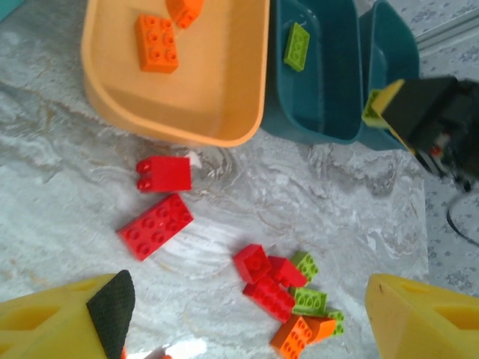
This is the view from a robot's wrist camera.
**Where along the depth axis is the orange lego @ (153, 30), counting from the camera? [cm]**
28

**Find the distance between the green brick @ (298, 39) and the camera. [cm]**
42

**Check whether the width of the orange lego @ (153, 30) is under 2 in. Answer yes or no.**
yes

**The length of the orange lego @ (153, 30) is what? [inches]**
2

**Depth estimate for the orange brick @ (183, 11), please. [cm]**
30

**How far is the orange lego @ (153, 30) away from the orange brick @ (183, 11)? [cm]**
4

